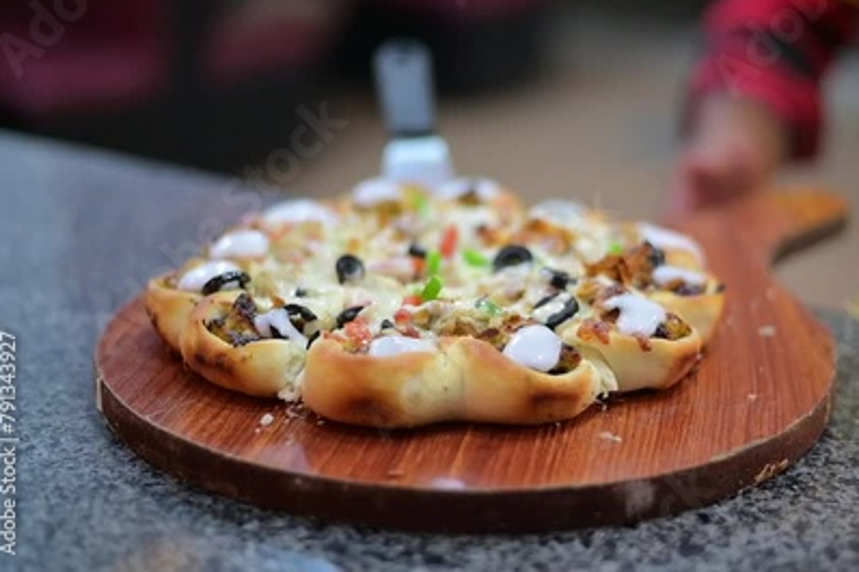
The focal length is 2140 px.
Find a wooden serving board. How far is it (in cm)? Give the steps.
Position in the image: (519, 462)
Opposite edges: (143, 456), (829, 378)
Apparent size = sqrt((829 - 143)**2 + (456 - 378)**2) = 690 px
Real size ~ 28.3 cm
Distance = focal length * real size / apparent size = 2140 * 28.3 / 690 = 87.8 cm
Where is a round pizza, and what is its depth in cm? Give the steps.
Position in the image: (439, 305)
Opposite edges: (150, 305), (719, 305)
Apparent size = 719 - 150 = 569 px
Real size ~ 25.1 cm
Distance = focal length * real size / apparent size = 2140 * 25.1 / 569 = 94.4 cm
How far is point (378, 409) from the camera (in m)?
0.870
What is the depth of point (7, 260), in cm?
115.9
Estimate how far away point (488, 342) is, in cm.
89.8
